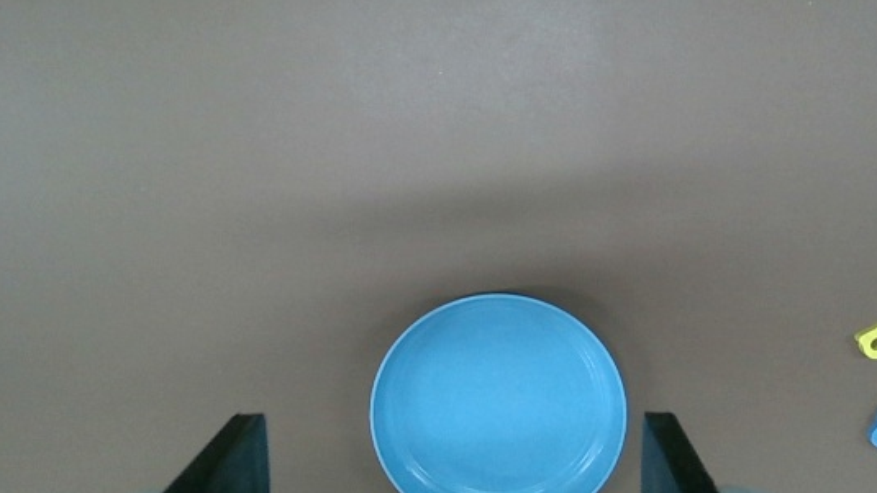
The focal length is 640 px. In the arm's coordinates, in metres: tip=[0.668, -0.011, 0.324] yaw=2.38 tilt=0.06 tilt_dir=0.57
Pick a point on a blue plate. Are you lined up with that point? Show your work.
Blue plate: pixel (500, 400)
Where the gripper would land: (489, 204)
Error right in the picture ~ 0.005 m
Error up in the picture ~ -0.159 m
Picture right, in the arm's axes = (cos(yaw), sin(yaw)) = (cos(2.38), sin(2.38)) = (-0.724, 0.690)
Picture up, in the arm's axes = (-sin(yaw), cos(yaw)) = (-0.690, -0.724)
Move = error right * picture right + error up * picture up = 0.005 * (-0.724, 0.690) + (-0.159) * (-0.690, -0.724) = (0.106, 0.119) m
Goal = tip + move = (0.668, -0.011) + (0.106, 0.119) = (0.774, 0.108) m
Length of the move = sqrt(0.106**2 + 0.119**2) = 0.159 m
Lined up (within 0.02 m)? 0.159 >= 0.02, so no
